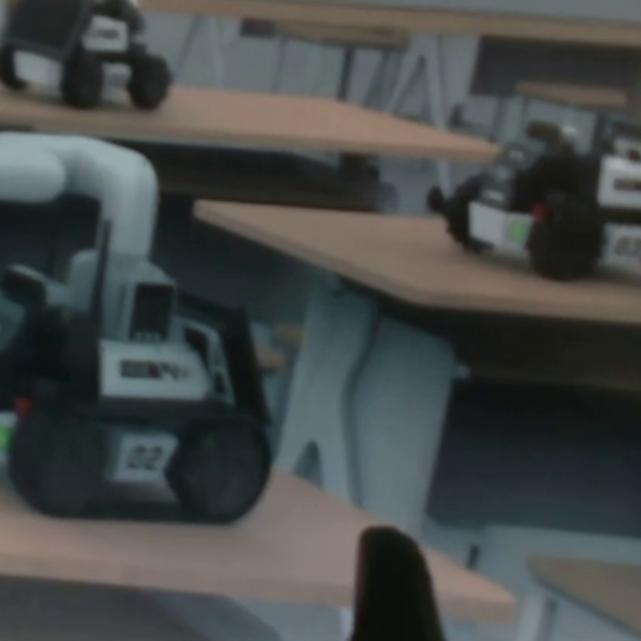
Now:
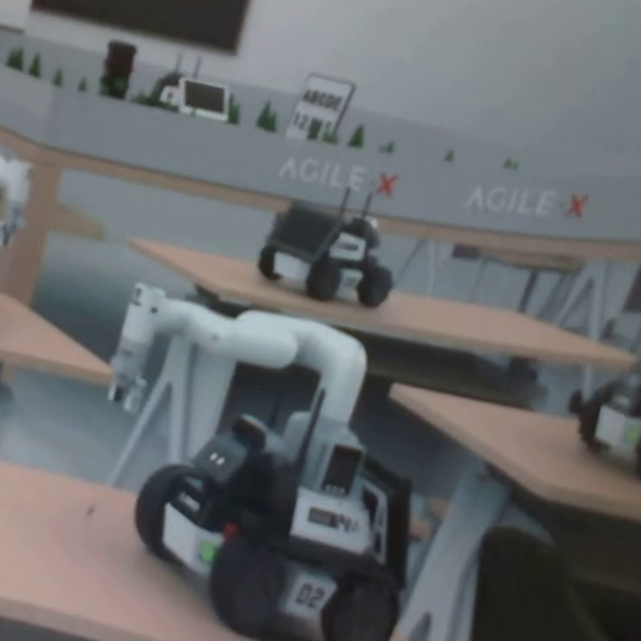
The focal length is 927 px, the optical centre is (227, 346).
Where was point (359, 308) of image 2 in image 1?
[135, 113]
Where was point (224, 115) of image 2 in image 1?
out of view
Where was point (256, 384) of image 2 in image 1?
[22, 225]
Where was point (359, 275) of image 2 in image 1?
[127, 70]
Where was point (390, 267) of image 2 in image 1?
[164, 56]
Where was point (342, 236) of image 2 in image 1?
[96, 21]
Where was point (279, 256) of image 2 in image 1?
[20, 57]
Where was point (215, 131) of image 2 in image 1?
out of view
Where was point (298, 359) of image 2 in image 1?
[69, 187]
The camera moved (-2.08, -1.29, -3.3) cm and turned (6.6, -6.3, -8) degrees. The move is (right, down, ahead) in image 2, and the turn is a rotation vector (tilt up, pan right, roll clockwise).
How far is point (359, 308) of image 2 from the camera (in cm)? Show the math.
Match in image 1: (135, 113)
Lens distortion: small
With the camera's turn undone = (135, 113) rotated by (-6.6, 6.3, 8) degrees = (263, 221)
Parallax in x = 263 − 359 = -96 px
Pixels from centre = 263 − 227 = 36 px
Depth = (focal length × move right − pixels from centre × move ahead) ÷ parallax = (927 × (-2.08) − 36 × (-3.3)) ÷ (-96) = (-1928.16 − (-118.8)) ÷ (-96) = -1809.36 ÷ (-96) = 18.8 cm
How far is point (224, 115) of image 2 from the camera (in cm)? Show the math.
Match in image 1: out of view, so can't triangulate
Depth by eye ≈ 19.1 cm
